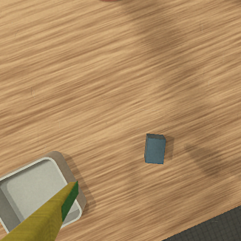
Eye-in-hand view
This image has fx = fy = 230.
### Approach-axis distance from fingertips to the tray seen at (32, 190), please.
~189 mm.

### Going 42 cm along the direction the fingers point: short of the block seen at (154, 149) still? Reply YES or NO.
NO.

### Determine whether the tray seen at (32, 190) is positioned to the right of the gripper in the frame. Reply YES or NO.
NO.

